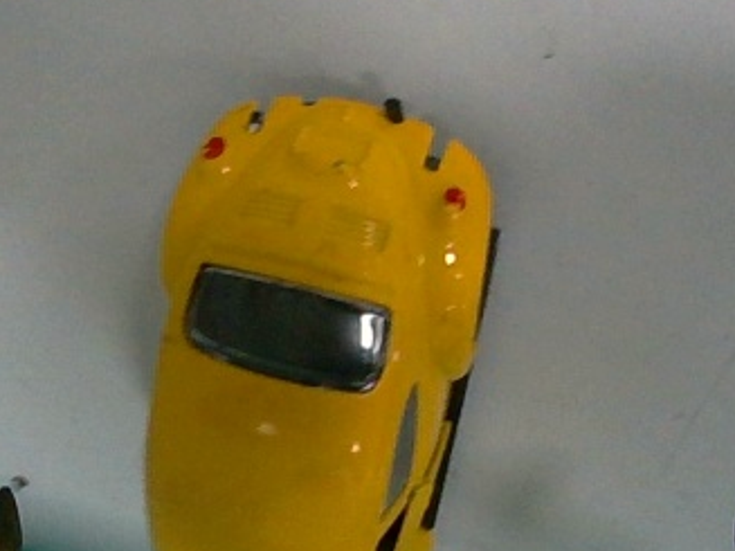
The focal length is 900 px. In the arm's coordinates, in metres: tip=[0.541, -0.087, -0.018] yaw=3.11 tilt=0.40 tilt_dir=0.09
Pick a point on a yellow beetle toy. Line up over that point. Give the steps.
Yellow beetle toy: at (313, 378)
Spot straight below the gripper: (380, 457)
Gap right in the image: about -0.009 m
Gap up in the image: about 0.009 m
Image right, in the arm's axes = (cos(yaw), sin(yaw)) = (cos(3.11), sin(3.11)) = (-1.000, 0.032)
Image up, in the arm's axes = (-sin(yaw), cos(yaw)) = (-0.032, -1.000)
Move = gap right * image right + gap up * image up = -0.009 * (-1.000, 0.032) + 0.009 * (-0.032, -1.000) = (0.009, -0.009) m
Target = tip + move = (0.541, -0.087) + (0.009, -0.009) = (0.550, -0.096) m
Length of the move = sqrt(0.009^2 + (-0.009)^2) = 0.013 m
Already lined up (within 0.02 m)? 0.013 < 0.02, so yes
